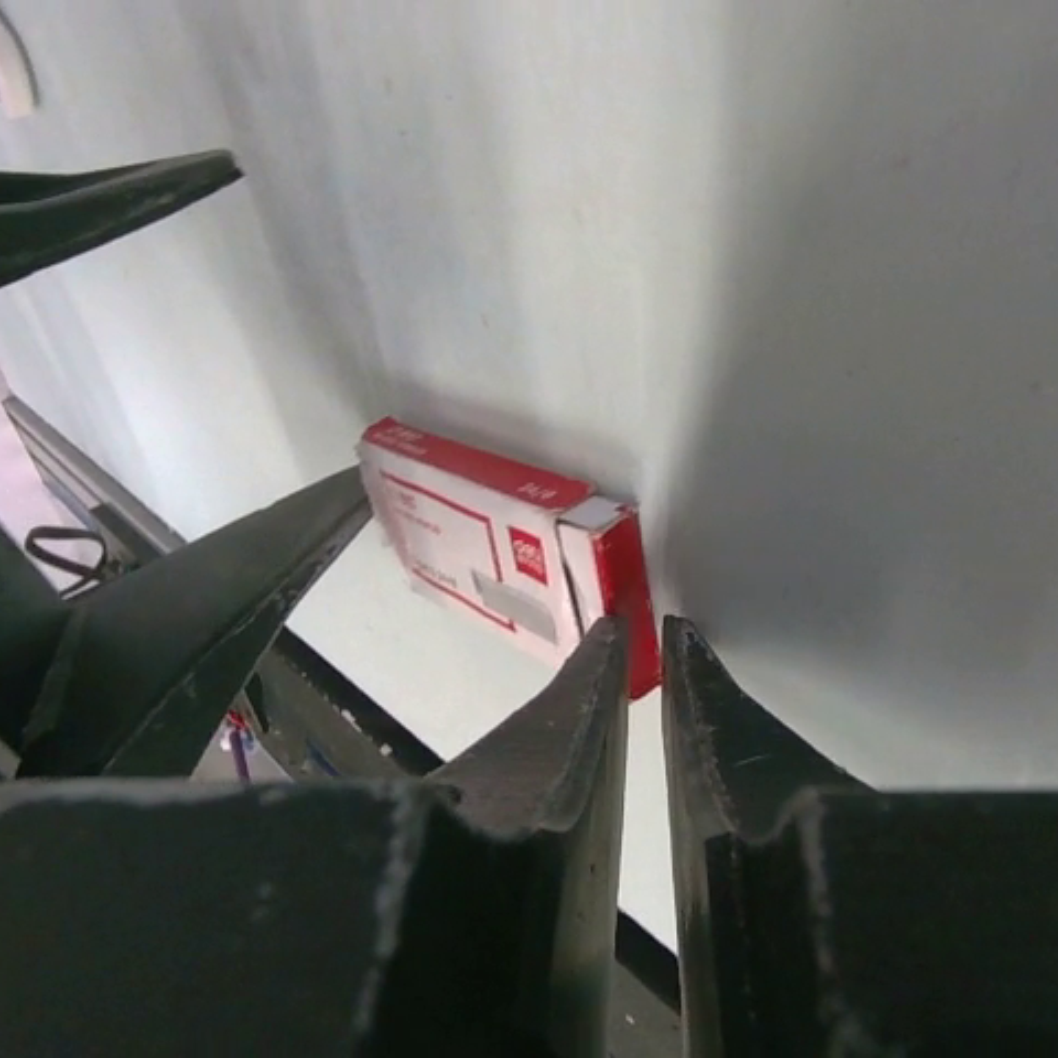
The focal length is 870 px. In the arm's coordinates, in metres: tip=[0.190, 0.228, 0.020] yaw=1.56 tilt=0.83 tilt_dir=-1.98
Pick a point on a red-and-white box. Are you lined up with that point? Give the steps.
Red-and-white box: pixel (512, 541)
Spot straight below the gripper: (649, 628)
Offset right in the image ≈ -0.027 m
Offset up in the image ≈ 0.010 m
Image right, in the arm's axes = (cos(yaw), sin(yaw)) = (cos(1.56), sin(1.56)) = (0.011, 1.000)
Image up, in the arm's axes = (-sin(yaw), cos(yaw)) = (-1.000, 0.011)
Move = offset right × image right + offset up × image up = -0.027 × (0.011, 1.000) + 0.010 × (-1.000, 0.011) = (-0.010, -0.027) m
Target = tip + move = (0.190, 0.228) + (-0.010, -0.027) = (0.180, 0.201) m
Length of the move = √((-0.010)² + (-0.027)²) = 0.029 m
Lined up (within 0.02 m)? 0.029 ≥ 0.02, so no
